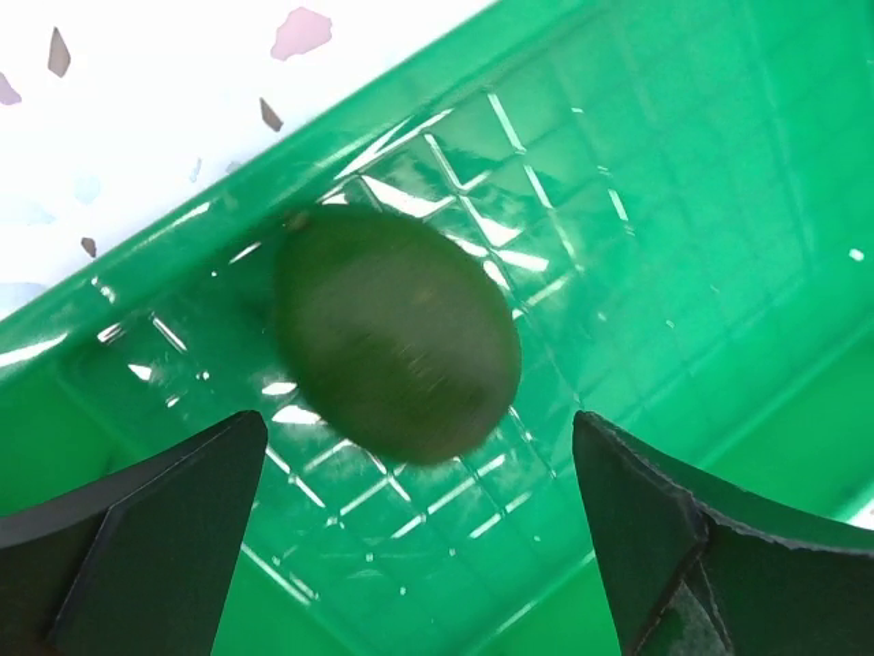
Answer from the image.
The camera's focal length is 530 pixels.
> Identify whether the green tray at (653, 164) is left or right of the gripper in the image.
right
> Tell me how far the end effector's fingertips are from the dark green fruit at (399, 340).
2.3 centimetres
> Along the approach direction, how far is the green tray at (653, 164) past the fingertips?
11.2 centimetres
